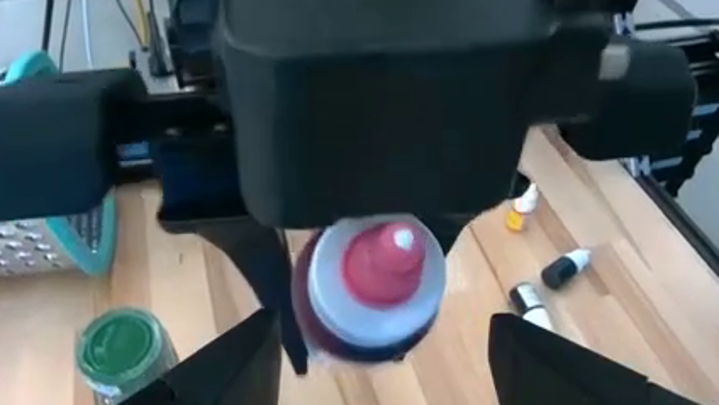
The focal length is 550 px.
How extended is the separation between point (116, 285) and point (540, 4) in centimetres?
41.2

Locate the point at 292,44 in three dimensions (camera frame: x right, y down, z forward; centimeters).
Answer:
(-0.9, -2.0, 7.1)

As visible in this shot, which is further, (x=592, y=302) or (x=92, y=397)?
(x=592, y=302)

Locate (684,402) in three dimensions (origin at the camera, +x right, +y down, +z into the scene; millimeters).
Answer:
(41, 26, 70)

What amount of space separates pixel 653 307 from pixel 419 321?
393 millimetres

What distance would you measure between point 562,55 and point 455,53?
0.055 feet

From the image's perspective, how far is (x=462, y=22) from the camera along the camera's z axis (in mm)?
76

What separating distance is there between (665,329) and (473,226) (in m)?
0.167

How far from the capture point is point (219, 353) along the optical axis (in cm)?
8.3

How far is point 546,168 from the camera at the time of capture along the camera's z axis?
21.16 inches

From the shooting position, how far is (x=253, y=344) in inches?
3.38

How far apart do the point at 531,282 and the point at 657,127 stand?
1.053 ft

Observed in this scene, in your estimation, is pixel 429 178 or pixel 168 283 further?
pixel 168 283

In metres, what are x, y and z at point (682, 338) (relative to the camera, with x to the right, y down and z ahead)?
(0.244, 0.103, 0.418)

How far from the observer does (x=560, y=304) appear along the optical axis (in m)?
0.433

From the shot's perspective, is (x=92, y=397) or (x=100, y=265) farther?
(x=100, y=265)

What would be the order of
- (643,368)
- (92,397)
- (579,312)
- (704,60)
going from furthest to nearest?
(704,60)
(579,312)
(643,368)
(92,397)

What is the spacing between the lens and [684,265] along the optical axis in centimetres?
46.5

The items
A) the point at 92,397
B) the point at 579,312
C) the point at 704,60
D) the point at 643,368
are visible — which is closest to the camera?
the point at 92,397

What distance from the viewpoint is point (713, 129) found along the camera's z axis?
692 millimetres

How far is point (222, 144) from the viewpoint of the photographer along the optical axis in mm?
133

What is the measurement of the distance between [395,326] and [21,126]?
3.59 inches

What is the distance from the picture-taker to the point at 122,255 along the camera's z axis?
0.439 meters
